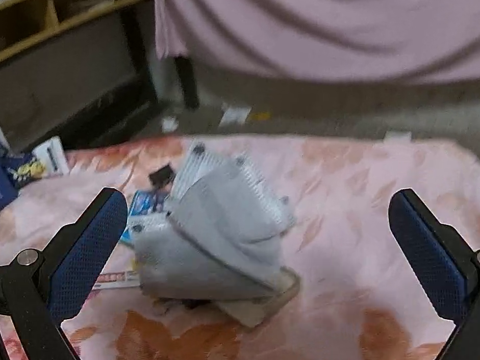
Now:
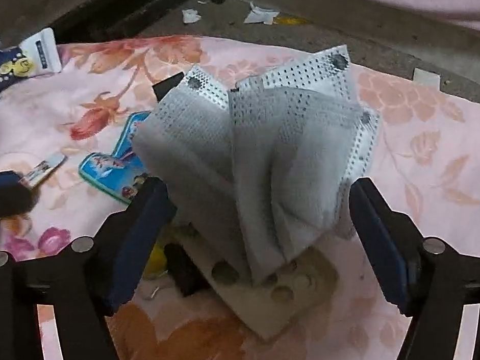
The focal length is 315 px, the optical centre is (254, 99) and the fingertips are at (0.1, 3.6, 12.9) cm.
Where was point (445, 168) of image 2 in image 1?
[376, 193]
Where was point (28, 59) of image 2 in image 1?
[41, 162]
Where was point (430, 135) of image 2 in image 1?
[361, 173]
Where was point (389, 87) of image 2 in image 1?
[324, 148]
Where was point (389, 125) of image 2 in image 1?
[328, 173]
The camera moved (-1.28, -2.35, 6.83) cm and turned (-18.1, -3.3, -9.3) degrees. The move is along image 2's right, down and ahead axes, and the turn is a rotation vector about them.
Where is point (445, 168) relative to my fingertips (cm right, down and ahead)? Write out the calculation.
Match in image 1: (376, 193)
Lens distortion: too large to triangulate
Depth ≈ 15.1 cm
Right of the camera ≈ 10.8 cm
Down from the camera ≈ 3.9 cm
From the fingertips = (right, down, depth) − fingertips = (10.8, 3.9, 15.1) − (0.1, 3.6, 12.9) = (10.7, 0.3, 2.2) cm
Would closing now pinch that exact spot? no
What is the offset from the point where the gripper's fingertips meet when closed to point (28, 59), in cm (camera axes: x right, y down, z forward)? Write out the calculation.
Match in image 1: (41, 162)
Lens distortion: large, but it mostly cancels out here
Without the rotation = (41, 162) rotated by (18.1, 3.3, 9.3) degrees = (67, 29)
Disparity in x = 67 − 28 = 39 px
Pixels from centre = 67 − 254 = -187 px
Depth = (focal length × move right − pixels from centre × move ahead) / disparity = (315 × (-1.28) − (-187) × 6.83) / 39 = (-403.2 − (-1277.21)) / 39 = 874.01 / 39 = 22.4 cm
Right of the camera ≈ -20.0 cm
Down from the camera ≈ -3.6 cm
From the fingertips = (right, down, depth) − fingertips = (-20.0, -3.6, 22.4) − (0.1, 3.6, 12.9) = (-20.1, -7.2, 9.5) cm
Would closing now pinch that exact spot? no
